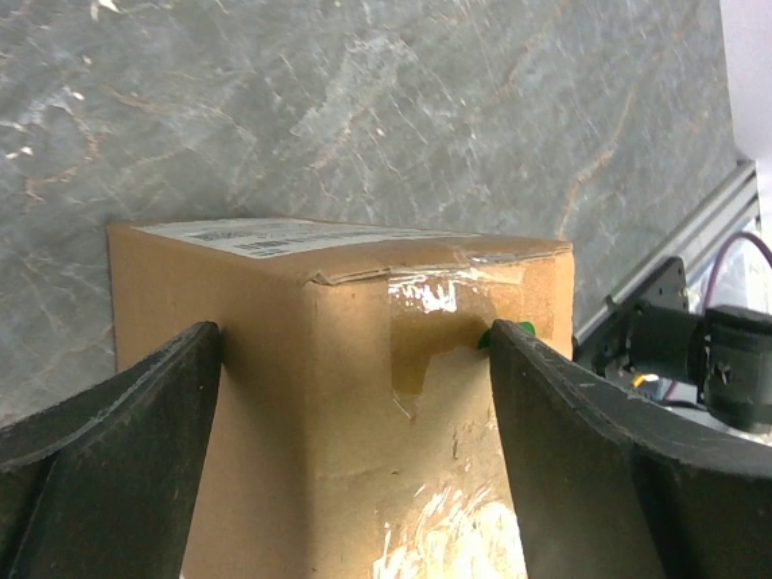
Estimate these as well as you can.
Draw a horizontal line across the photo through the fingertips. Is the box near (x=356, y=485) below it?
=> yes
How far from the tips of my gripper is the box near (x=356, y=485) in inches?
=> 1.5 inches
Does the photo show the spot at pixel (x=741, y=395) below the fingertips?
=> yes
